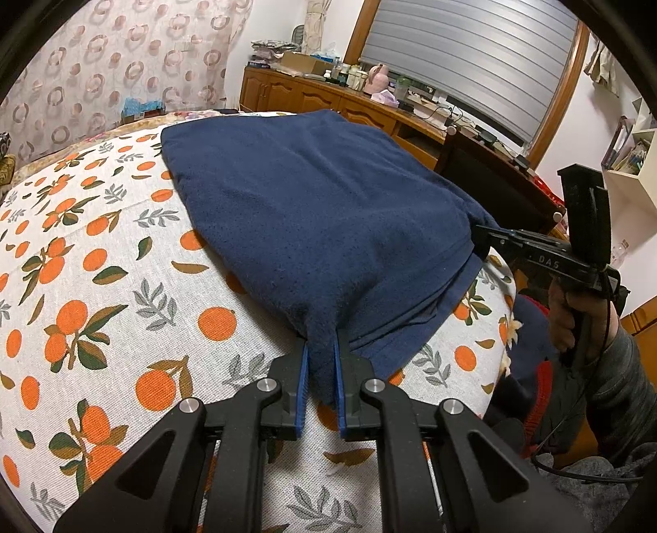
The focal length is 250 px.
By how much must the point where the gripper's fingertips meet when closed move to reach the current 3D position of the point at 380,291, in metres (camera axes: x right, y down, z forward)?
(0.037, -0.025, 0.026)

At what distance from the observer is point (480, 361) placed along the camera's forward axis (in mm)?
169

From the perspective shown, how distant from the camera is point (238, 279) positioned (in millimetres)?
148

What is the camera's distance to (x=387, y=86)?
1281mm

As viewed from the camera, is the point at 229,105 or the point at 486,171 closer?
the point at 486,171

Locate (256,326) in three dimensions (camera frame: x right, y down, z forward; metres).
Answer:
(-0.038, 0.029, 0.145)

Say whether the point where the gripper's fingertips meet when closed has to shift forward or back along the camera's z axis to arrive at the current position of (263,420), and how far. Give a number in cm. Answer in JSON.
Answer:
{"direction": "back", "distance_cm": 6.4}

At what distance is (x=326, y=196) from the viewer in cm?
20.8

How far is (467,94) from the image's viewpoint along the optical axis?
108.4 cm

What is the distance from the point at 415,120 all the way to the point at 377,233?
4.394 feet

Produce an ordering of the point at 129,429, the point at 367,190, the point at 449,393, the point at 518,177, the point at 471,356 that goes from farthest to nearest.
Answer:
the point at 518,177 > the point at 367,190 > the point at 471,356 > the point at 449,393 > the point at 129,429

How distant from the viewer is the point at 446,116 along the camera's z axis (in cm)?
118.9

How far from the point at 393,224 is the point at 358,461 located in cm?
15.5

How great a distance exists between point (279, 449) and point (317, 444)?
0.065 feet

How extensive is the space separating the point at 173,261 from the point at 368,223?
13.6cm

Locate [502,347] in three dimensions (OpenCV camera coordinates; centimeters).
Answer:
(16.7, 6.6, 18.5)

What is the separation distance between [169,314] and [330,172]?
0.619 feet

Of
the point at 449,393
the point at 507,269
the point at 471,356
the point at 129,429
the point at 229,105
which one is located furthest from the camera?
the point at 229,105

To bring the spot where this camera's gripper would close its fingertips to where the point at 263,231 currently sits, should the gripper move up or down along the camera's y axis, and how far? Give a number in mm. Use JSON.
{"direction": "up", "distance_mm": 64}

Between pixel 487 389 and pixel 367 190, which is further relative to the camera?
pixel 367 190

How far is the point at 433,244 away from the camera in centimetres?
19.6

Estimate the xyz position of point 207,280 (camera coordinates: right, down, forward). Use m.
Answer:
(-0.073, 0.002, 0.154)

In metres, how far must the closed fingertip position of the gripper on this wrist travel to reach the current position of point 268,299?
0.036

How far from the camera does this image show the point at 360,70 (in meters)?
1.308

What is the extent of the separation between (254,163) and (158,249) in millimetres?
123

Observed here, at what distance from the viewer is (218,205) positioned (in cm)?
17.6
